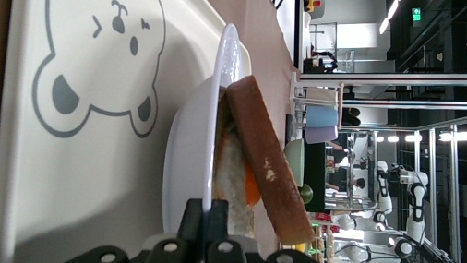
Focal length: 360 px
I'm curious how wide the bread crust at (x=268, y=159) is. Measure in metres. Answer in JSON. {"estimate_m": 0.019}
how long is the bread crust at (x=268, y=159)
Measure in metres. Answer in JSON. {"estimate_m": 0.089}
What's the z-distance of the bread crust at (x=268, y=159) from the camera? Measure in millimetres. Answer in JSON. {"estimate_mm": 174}
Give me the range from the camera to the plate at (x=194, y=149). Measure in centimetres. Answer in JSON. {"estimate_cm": 16.4}
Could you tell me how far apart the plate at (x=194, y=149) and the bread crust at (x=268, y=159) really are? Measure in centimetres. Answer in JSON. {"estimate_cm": 3.7}
